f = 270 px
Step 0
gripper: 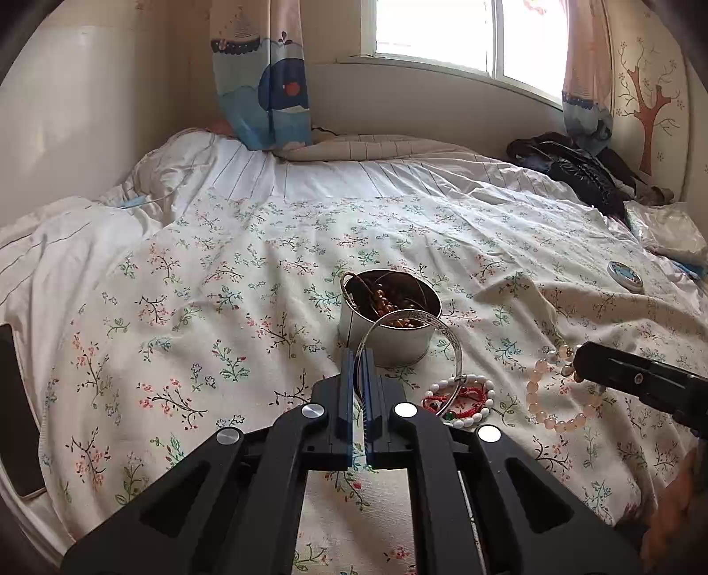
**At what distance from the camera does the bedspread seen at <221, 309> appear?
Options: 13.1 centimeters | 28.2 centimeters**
28.2 centimeters

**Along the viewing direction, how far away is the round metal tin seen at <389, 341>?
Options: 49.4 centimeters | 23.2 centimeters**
23.2 centimeters

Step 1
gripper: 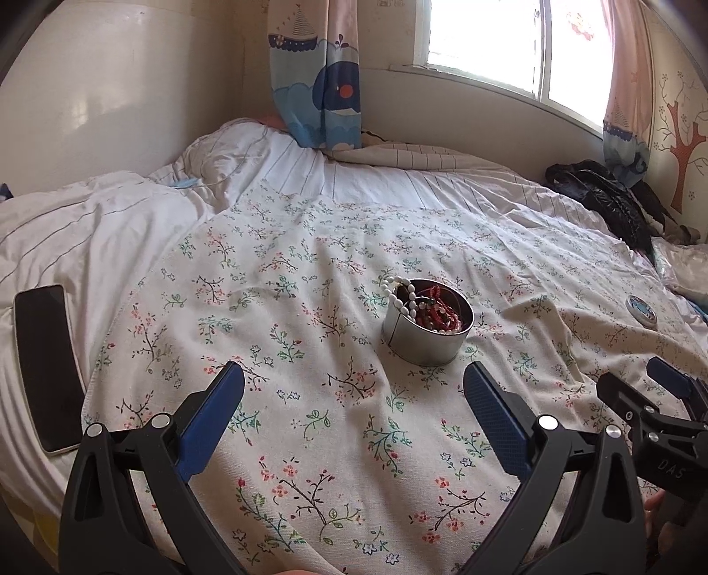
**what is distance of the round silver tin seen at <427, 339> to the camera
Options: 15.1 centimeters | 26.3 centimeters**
26.3 centimeters

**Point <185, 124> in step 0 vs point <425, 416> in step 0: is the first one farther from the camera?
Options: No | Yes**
Yes

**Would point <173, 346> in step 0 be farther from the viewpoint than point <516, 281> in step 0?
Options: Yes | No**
No

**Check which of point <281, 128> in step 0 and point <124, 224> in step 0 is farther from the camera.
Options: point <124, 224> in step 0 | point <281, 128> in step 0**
point <281, 128> in step 0

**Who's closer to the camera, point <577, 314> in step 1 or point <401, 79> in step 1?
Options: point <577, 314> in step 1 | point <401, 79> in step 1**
point <577, 314> in step 1

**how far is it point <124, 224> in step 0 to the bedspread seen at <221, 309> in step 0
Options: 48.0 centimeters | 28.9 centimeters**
28.9 centimeters

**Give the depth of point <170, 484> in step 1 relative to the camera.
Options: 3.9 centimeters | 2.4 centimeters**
3.9 centimeters

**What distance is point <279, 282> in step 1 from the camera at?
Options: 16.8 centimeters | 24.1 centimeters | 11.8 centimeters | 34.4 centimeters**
34.4 centimeters

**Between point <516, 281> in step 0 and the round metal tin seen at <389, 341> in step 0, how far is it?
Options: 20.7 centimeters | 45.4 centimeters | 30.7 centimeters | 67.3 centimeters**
20.7 centimeters

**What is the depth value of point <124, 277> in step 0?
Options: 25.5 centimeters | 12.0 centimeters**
25.5 centimeters

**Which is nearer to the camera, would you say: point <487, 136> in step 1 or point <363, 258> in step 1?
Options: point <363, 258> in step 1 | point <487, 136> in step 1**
point <363, 258> in step 1

